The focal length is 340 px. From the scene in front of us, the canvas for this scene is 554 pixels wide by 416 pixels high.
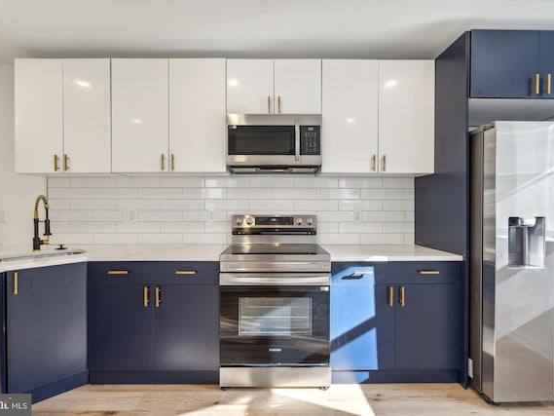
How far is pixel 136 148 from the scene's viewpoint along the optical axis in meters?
2.58

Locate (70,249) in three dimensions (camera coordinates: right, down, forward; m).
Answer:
(-1.55, 0.31, 2.58)

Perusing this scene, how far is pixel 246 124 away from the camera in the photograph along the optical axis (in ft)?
8.27

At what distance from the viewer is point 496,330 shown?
2.08 meters

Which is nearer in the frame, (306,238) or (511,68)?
(511,68)

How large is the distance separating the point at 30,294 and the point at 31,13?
1729mm

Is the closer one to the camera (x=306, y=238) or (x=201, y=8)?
(x=201, y=8)

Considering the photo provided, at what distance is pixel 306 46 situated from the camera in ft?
8.43

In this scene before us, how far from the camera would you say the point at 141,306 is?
7.59ft

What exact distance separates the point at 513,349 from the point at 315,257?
129 cm

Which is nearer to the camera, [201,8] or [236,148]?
[201,8]

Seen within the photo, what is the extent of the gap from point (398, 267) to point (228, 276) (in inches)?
45.3

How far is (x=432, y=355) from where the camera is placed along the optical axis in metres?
2.35

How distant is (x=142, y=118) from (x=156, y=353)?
66.1 inches

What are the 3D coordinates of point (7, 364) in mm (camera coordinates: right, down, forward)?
(-1568, 911, 1997)

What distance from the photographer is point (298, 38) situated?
2.45m

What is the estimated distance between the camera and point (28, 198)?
2904 mm

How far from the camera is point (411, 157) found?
103 inches

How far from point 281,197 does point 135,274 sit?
51.0 inches

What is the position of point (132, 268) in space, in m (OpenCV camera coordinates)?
(-0.97, 0.41, 2.32)

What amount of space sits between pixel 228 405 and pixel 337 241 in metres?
1.52
